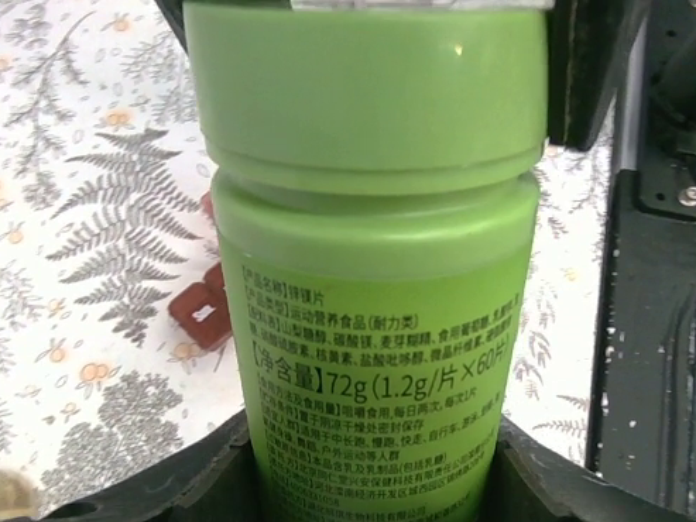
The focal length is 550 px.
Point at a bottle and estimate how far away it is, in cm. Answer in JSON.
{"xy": [374, 137], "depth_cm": 6.0}
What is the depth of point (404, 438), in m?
0.085
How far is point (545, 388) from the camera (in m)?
0.366
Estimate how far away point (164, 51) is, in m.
0.404
